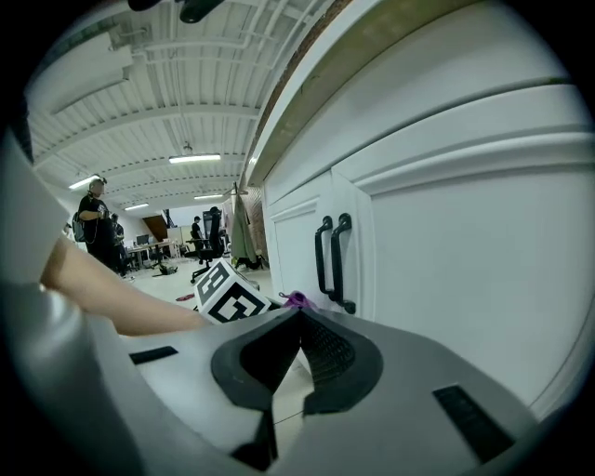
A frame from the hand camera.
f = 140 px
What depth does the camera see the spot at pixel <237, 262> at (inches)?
89.6

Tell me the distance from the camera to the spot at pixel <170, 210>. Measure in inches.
173.2

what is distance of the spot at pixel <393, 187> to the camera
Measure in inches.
4.1

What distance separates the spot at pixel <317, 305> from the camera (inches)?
9.6

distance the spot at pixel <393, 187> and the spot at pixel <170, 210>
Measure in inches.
271.6

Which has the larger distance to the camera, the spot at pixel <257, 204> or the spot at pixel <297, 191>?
spot at pixel <257, 204>

